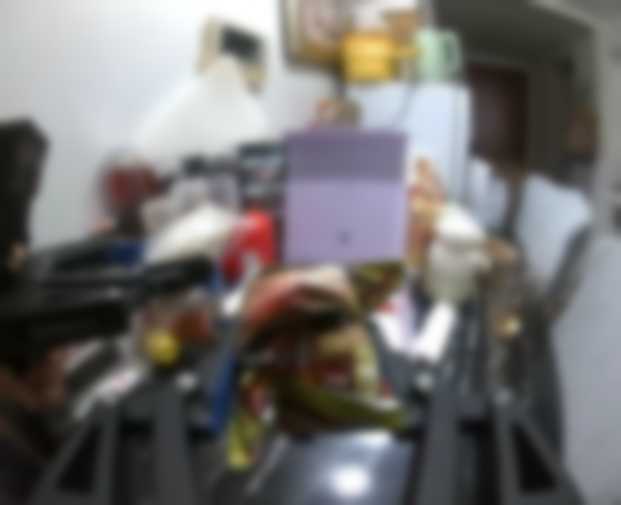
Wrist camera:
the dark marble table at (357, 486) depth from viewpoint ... 208 mm
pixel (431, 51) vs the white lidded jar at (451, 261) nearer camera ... the white lidded jar at (451, 261)
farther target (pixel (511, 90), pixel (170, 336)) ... pixel (511, 90)
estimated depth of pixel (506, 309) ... 360 mm
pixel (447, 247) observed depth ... 410 mm
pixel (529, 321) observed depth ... 387 mm
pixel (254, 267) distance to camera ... 435 mm
